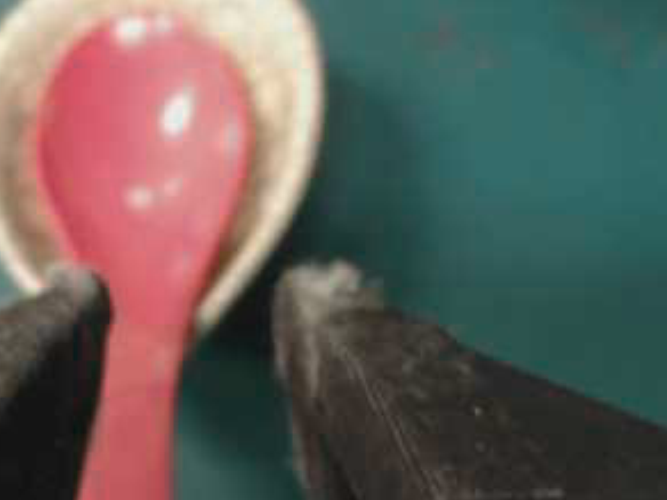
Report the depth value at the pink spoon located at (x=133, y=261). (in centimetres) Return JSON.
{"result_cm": 23.8}

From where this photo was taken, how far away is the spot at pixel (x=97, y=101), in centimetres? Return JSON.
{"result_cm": 26.5}

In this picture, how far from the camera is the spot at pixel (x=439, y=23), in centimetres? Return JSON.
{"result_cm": 30.1}

